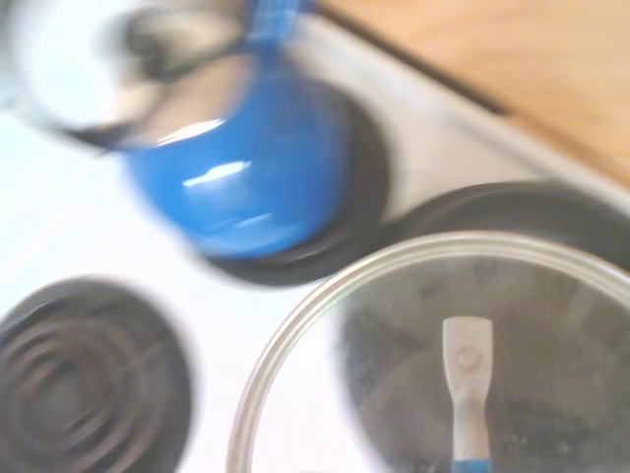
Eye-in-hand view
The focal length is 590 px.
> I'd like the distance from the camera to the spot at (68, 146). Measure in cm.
53
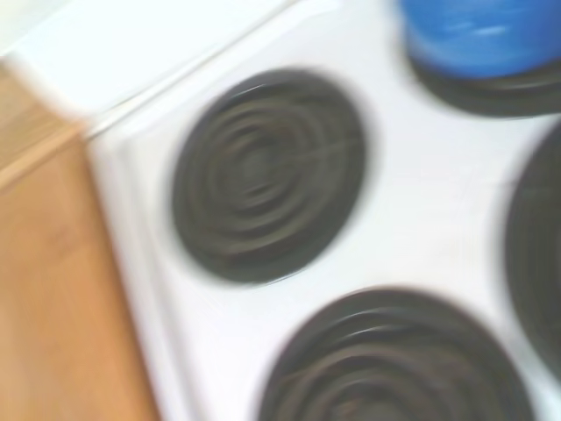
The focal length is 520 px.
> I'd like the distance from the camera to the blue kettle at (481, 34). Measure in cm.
35
